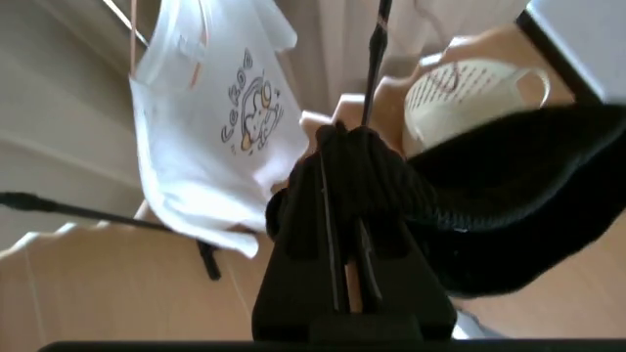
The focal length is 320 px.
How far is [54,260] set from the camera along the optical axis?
140.1 centimetres

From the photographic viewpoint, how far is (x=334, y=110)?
1408mm

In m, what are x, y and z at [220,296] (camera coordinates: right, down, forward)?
(-0.373, 0.494, 1.309)

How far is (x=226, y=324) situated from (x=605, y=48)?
6.005 feet

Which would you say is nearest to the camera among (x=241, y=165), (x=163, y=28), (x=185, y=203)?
(x=163, y=28)

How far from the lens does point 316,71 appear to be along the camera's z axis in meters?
1.06

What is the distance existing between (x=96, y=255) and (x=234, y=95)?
126.3 cm

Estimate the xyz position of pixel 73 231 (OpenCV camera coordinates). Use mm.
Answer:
(-1077, 247, 1432)

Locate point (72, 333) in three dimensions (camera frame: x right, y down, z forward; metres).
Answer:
(-0.987, 0.651, 1.306)

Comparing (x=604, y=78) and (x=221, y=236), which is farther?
(x=604, y=78)

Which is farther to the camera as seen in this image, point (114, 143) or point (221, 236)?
point (114, 143)

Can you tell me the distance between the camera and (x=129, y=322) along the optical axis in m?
1.31

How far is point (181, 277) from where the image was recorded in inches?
52.90

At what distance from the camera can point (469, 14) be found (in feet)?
4.06

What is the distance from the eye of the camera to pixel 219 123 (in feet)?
1.77

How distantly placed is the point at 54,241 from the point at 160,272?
53.7 cm

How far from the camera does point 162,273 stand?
53.29 inches

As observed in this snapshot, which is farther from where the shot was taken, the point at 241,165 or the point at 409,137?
the point at 409,137

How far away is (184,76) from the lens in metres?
0.41

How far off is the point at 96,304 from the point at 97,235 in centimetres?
29.6

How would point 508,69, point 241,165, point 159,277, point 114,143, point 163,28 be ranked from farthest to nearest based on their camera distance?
point 159,277 > point 508,69 > point 114,143 > point 241,165 > point 163,28

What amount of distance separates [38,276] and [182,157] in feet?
4.82

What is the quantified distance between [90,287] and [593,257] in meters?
2.05
